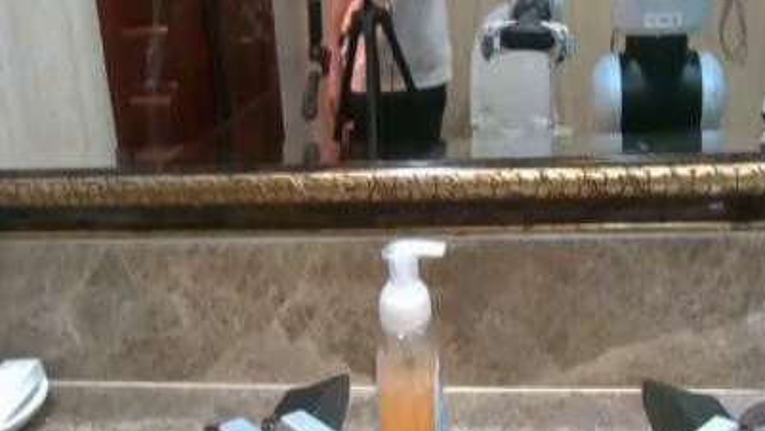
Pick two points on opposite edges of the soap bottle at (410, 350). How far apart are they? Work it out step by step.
Physical size ≈ 4.7 cm
Edges: (378, 350), (437, 350)
Size in pixels = 437 - 378 = 59 px
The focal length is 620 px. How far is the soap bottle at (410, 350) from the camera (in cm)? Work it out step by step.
Depth = focal length * physical size / size in pixels = 620 * 4.7 / 59 = 49.4 cm
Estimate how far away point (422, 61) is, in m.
1.64
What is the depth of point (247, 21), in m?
1.93
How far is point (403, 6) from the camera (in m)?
1.61
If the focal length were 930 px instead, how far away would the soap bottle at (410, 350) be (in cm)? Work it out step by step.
Depth = focal length * physical size / size in pixels = 930 * 4.7 / 59 = 74.1 cm
